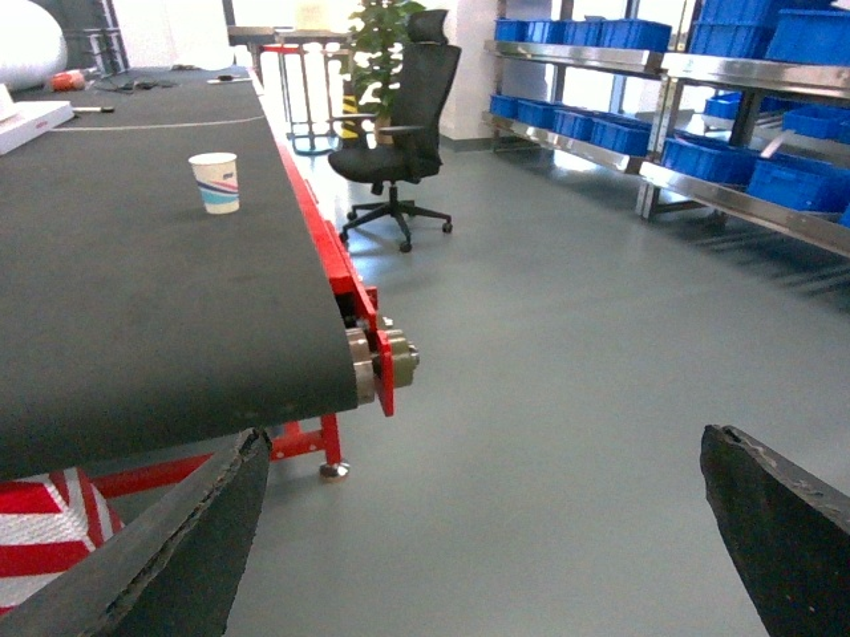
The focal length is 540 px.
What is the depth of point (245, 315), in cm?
60.5
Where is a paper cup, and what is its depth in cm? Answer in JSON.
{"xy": [214, 169], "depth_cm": 86.5}
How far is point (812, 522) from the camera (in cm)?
7.5
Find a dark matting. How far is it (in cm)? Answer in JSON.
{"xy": [164, 324], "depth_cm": 58.7}
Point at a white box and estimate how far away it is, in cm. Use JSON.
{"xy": [36, 118], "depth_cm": 141.9}
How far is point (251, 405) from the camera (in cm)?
53.3
